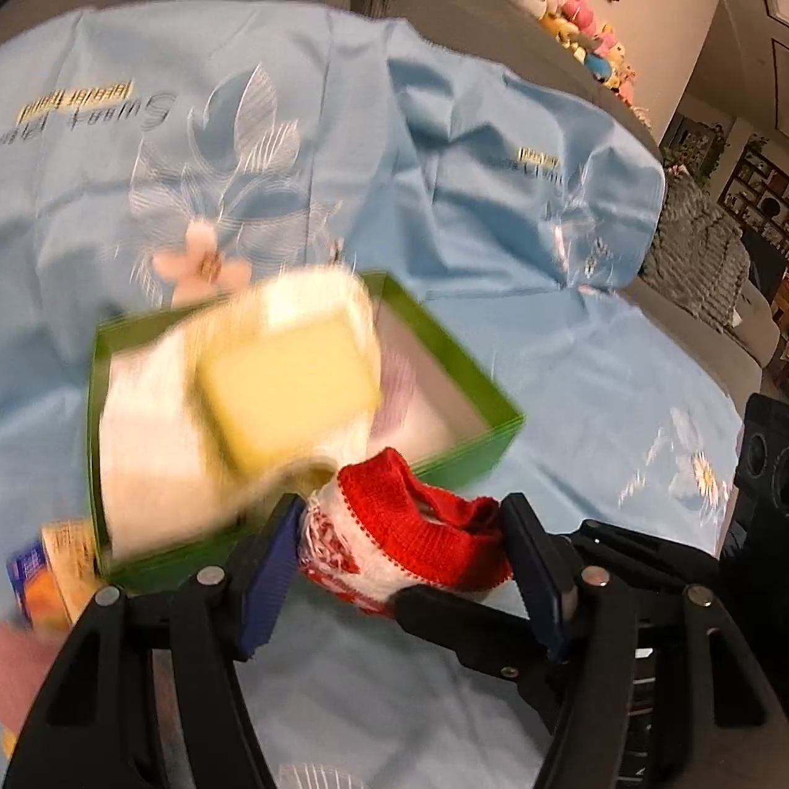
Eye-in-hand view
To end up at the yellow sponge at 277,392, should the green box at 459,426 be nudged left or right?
Left.

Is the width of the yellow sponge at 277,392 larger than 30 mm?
Yep.

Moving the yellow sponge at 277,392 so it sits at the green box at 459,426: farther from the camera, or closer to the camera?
Farther.

